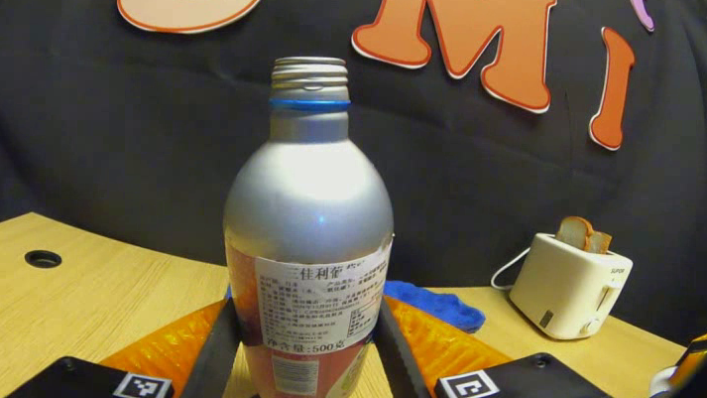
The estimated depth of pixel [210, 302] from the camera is 34.6 cm.
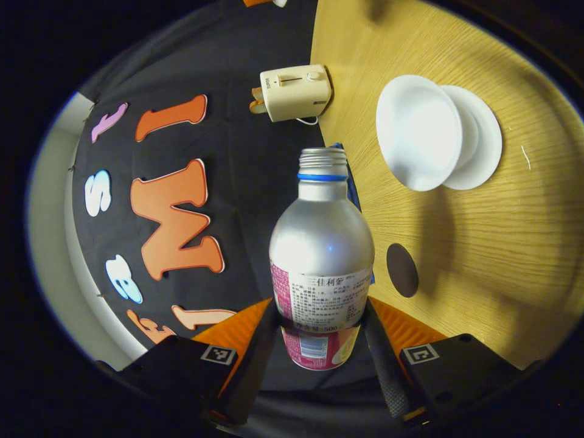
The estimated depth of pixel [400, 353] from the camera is 5.9 cm.
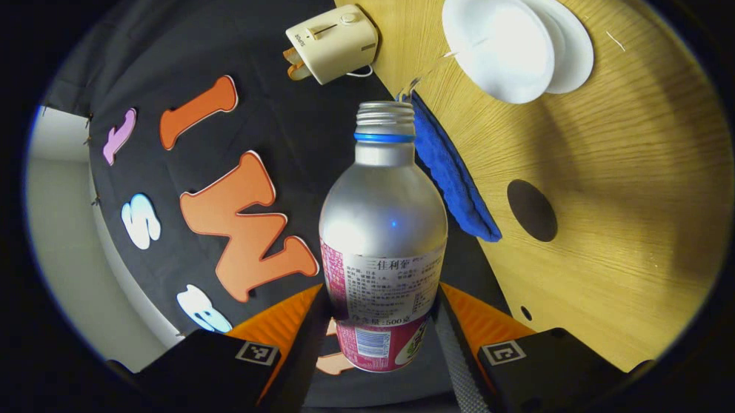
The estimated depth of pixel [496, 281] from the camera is 54.1 cm.
